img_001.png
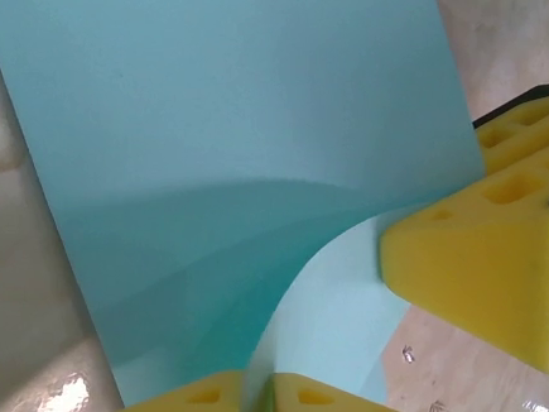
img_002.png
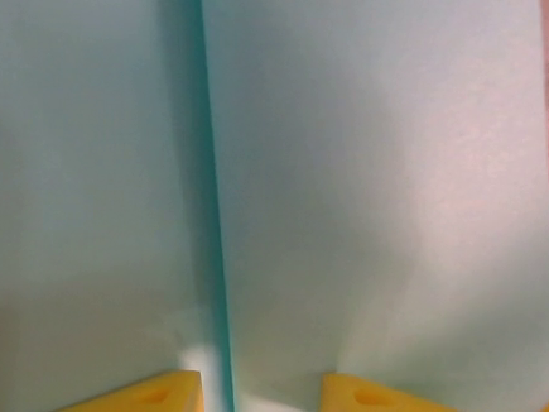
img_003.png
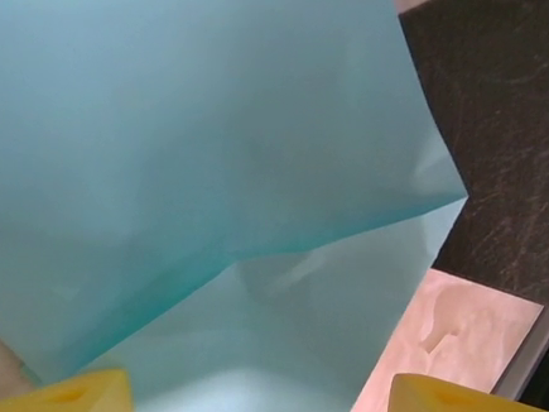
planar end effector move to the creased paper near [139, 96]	Left by 2.7 centimeters, then up by 4.7 centimeters
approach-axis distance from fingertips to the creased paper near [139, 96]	3.9 centimeters
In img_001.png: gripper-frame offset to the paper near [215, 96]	Left by 1.0 centimeters, then up by 4.8 centimeters, then forward by 3.7 centimeters
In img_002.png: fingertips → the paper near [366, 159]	4.8 centimeters
